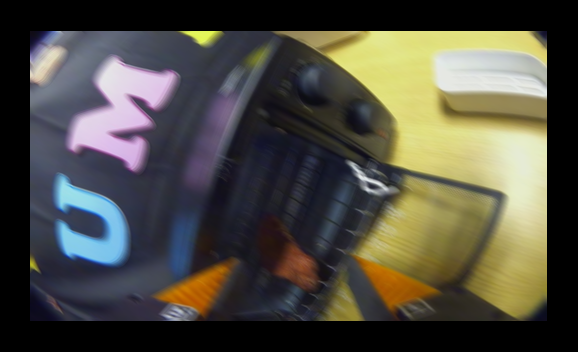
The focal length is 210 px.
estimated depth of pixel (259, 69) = 12.0 centimeters
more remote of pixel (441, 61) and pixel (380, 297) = pixel (441, 61)
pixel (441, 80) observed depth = 14.5 centimeters
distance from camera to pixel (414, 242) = 17.5 centimeters
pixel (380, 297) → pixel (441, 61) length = 25.9 centimeters
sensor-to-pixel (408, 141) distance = 21.8 centimeters
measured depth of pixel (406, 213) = 19.6 centimeters
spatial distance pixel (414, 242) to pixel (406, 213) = 3.9 centimeters
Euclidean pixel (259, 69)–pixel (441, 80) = 18.0 centimeters
